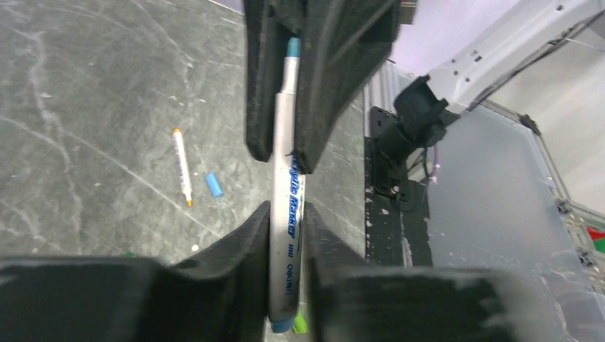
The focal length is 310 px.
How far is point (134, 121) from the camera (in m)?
0.403
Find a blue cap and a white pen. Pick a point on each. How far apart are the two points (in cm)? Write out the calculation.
Blue cap: at (210, 178), depth: about 39.3 cm
White pen: at (177, 135), depth: about 41.0 cm
Offset in the image plane: about 7.6 cm
Depth offset = 41.0 - 39.3 = 1.7 cm
Straight-line distance = sqrt(offset in the image plane^2 + depth offset^2) = sqrt(7.6^2 + 1.7^2) = 7.8 cm
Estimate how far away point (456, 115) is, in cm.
43.4
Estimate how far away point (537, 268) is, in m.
0.554
